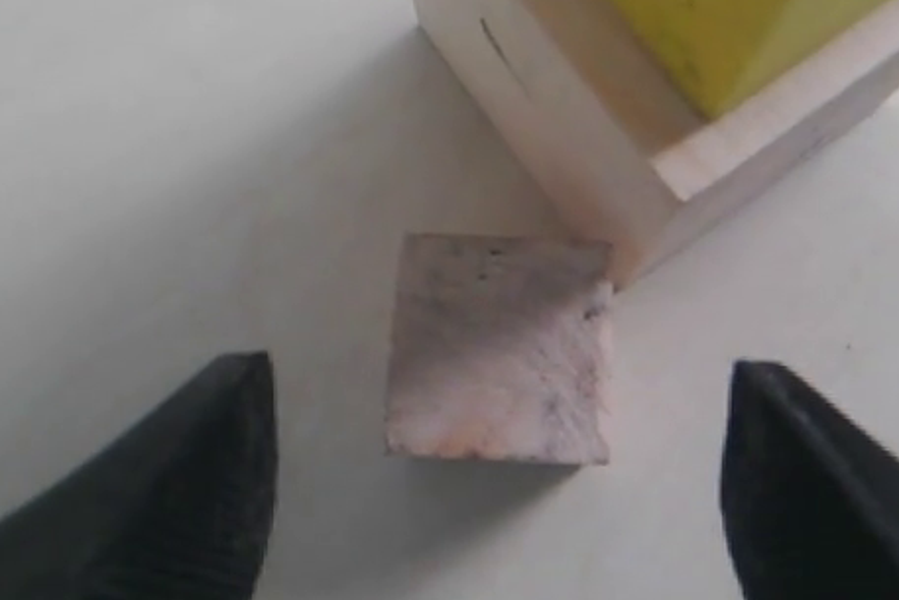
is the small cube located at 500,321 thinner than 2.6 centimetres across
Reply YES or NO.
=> NO
